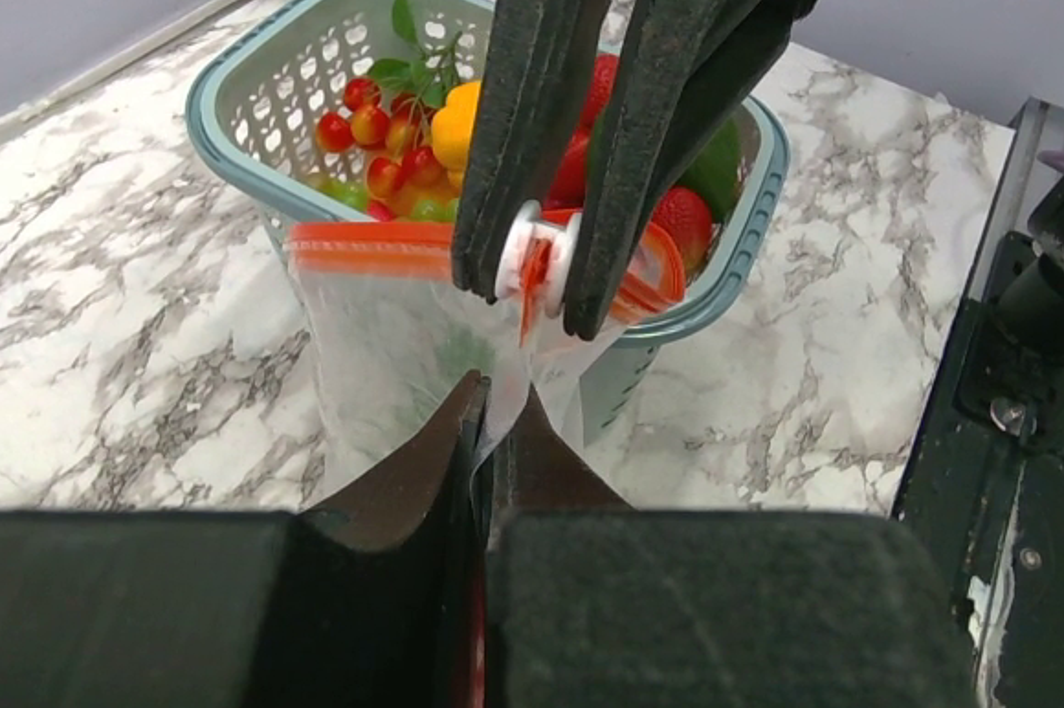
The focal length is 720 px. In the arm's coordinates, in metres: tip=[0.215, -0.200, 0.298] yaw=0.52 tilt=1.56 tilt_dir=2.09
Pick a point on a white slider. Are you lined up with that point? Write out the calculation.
White slider: pixel (527, 228)
Where the gripper would land if it went straight down: (492, 387)
Gap right in the picture ≈ 0.004 m
Gap up in the picture ≈ -0.008 m, after correcting for the viewing angle (in raw pixels, the point is above the landing spot)
Picture right, in the arm's axes = (cos(yaw), sin(yaw)) = (cos(0.52), sin(0.52)) = (0.868, 0.497)
Picture up, in the arm's axes = (-sin(yaw), cos(yaw)) = (-0.497, 0.868)
Move = gap right · picture right + gap up · picture up = 0.004 · (0.868, 0.497) + (-0.008) · (-0.497, 0.868) = (0.007, -0.005) m
Target = tip + move = (0.215, -0.200) + (0.007, -0.005) = (0.222, -0.205) m
Length of the move = √(0.007² + (-0.005)²) = 0.009 m
Lined up (within 0.02 m)? 0.009 < 0.02, so yes
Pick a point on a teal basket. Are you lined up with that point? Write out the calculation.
Teal basket: pixel (257, 99)
Where the gripper would land if it went straight down: (492, 387)
Gap right in the picture ≈ -0.135 m
Gap up in the picture ≈ 0.262 m
Picture right, in the arm's axes = (cos(yaw), sin(yaw)) = (cos(0.52), sin(0.52)) = (0.868, 0.497)
Picture up, in the arm's axes = (-sin(yaw), cos(yaw)) = (-0.497, 0.868)
Move = gap right · picture right + gap up · picture up = -0.135 · (0.868, 0.497) + 0.262 · (-0.497, 0.868) = (-0.247, 0.160) m
Target = tip + move = (0.215, -0.200) + (-0.247, 0.160) = (-0.032, -0.040) m
Length of the move = √((-0.247)² + 0.160²) = 0.294 m
Lined up (within 0.02 m)? 0.294 ≥ 0.02, so no
